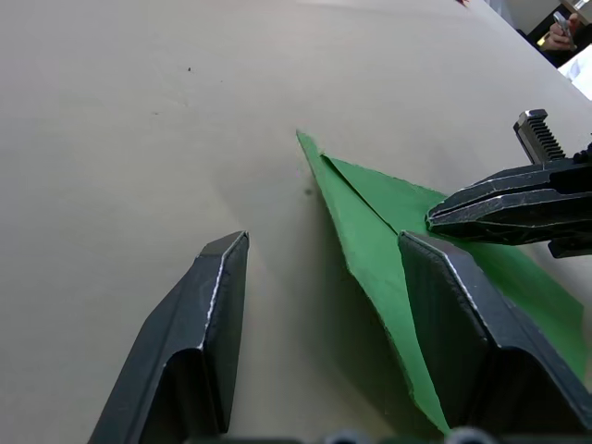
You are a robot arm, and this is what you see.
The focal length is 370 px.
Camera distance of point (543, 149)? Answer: I'd say 18.7 centimetres.
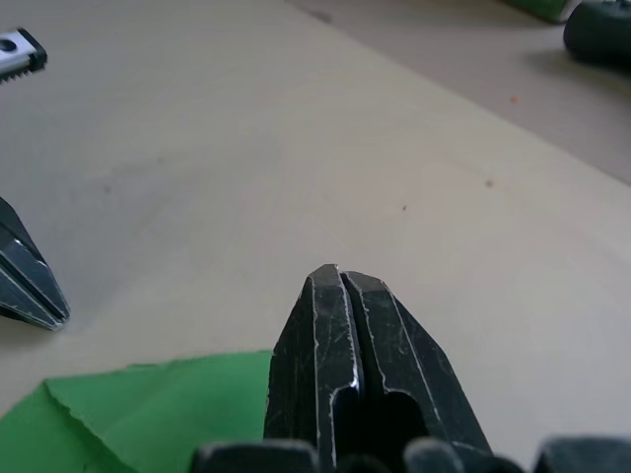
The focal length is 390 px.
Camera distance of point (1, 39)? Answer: I'd say 12.9 centimetres.
